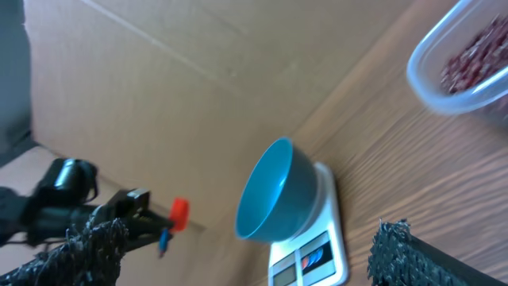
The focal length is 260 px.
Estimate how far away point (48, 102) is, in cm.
82.7
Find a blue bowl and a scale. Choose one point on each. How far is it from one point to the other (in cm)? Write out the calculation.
Blue bowl: pixel (279, 195), depth ≈ 32.4 cm
Scale: pixel (307, 263), depth ≈ 34.4 cm
Gap across the image ≈ 10.4 cm
Depth gap = 34.4 - 32.4 = 2.0 cm
Distance = √(gap across the image² + depth gap²) = √(10.4² + 2.0²) = 10.6 cm
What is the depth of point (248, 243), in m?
0.605
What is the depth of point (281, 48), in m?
0.575
